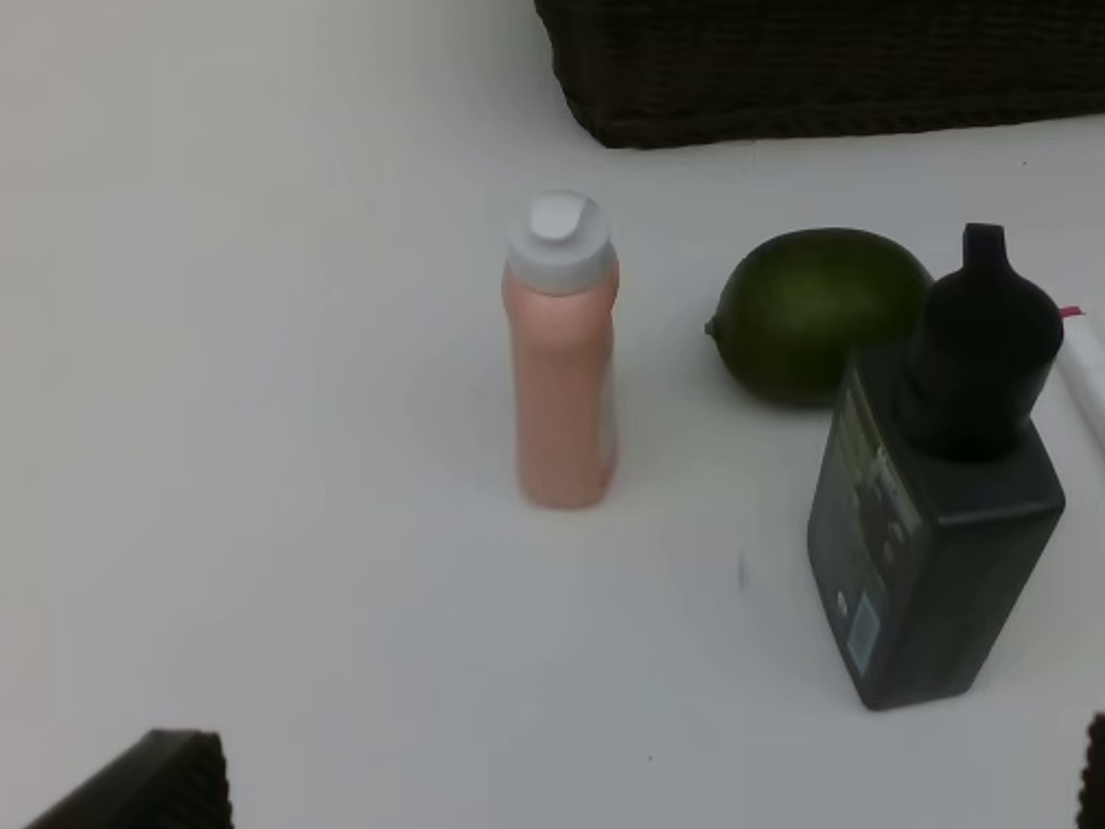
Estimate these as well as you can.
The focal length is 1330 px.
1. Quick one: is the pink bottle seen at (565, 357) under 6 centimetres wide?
Yes.
